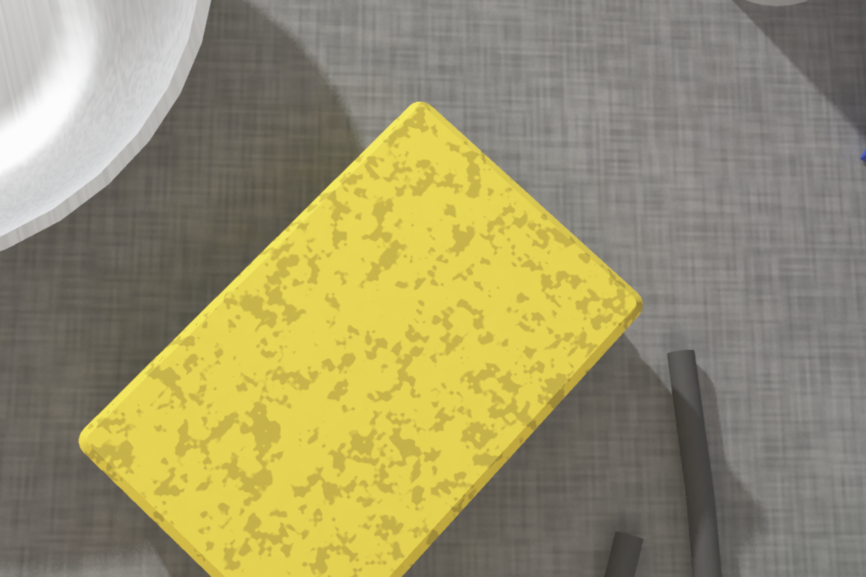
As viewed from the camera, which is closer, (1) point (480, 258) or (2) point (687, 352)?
(1) point (480, 258)

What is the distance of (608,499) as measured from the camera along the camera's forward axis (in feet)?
0.99

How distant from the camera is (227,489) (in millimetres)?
266

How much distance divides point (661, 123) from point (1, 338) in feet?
0.56

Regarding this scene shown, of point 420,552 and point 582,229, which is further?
point 582,229

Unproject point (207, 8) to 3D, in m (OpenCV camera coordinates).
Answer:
(-0.050, -0.062, 0.281)

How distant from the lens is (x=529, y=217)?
283 millimetres

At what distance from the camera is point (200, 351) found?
271 millimetres

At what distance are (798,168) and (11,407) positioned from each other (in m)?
0.20

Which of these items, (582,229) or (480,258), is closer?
(480,258)

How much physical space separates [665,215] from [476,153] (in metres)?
0.06

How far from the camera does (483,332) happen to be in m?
0.28

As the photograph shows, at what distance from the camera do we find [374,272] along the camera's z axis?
0.912 feet

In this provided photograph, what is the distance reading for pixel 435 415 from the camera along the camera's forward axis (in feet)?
0.89

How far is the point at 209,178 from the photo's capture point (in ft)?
1.02

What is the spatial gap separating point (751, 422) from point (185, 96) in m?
0.16

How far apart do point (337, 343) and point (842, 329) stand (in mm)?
128

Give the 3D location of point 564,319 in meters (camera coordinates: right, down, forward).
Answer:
(0.029, 0.007, 0.279)

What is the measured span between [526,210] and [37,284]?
11.7cm

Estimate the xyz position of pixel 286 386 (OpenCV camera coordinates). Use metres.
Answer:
(-0.031, 0.021, 0.271)

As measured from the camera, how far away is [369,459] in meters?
0.27
